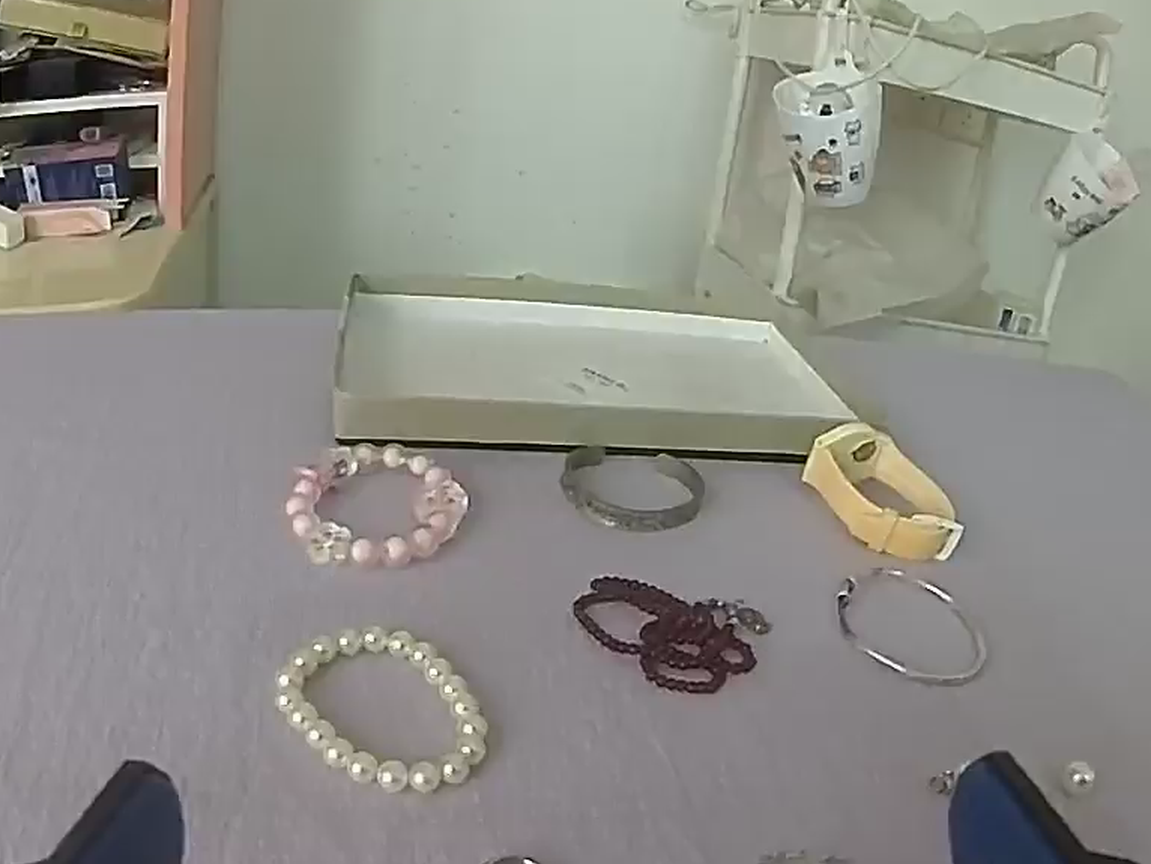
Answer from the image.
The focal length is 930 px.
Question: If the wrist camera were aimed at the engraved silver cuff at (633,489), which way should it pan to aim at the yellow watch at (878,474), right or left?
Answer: right

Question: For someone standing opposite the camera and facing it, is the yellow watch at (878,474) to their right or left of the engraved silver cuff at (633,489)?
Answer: left

